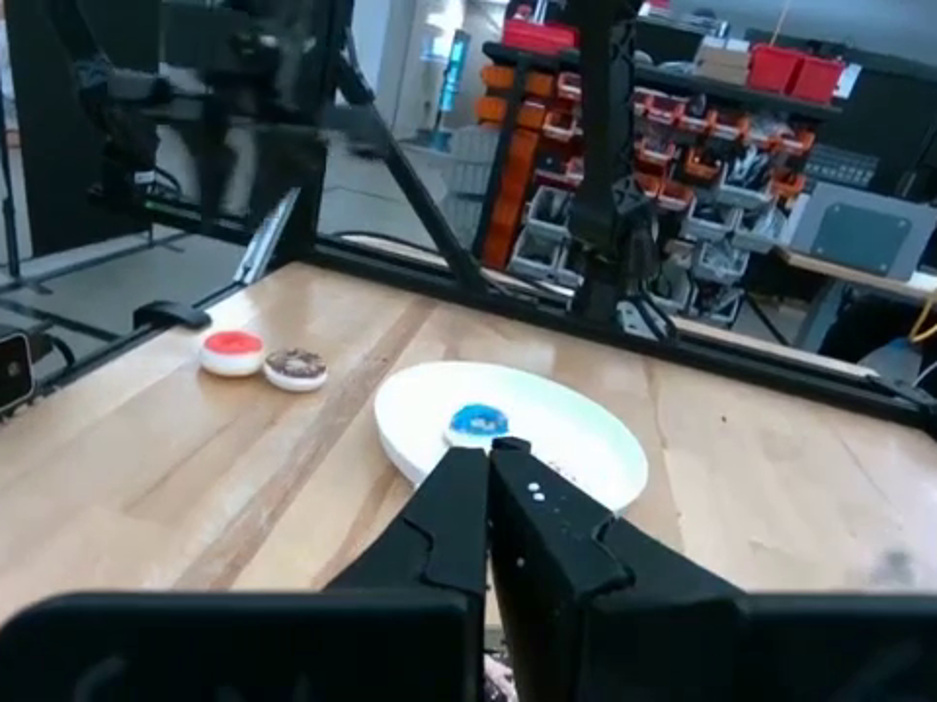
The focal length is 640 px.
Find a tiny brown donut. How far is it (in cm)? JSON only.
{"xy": [295, 367], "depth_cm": 48.8}
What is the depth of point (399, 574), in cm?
6.1
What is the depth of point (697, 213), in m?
2.08
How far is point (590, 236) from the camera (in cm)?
67.2
